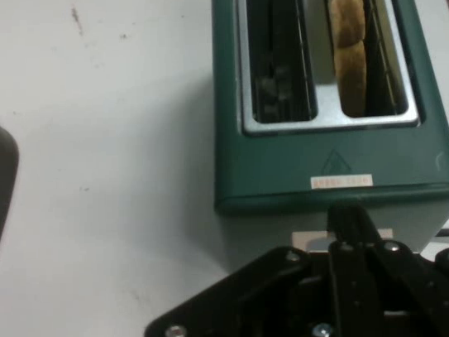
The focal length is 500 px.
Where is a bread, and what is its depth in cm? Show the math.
Location: (347, 26)
Opposite edges: (330, 31), (365, 26)
Size in pixels = √((365 − 330)² + (31 − 26)²) = 35 px
Real size ≈ 1.8 cm
Depth = focal length × real size / size in pixels = 500 × 1.8 / 35 = 25.7 cm
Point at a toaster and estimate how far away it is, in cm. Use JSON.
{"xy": [331, 168], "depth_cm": 25.6}
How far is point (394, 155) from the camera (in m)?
0.258
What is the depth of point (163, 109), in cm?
46.6
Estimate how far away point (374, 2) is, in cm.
31.6
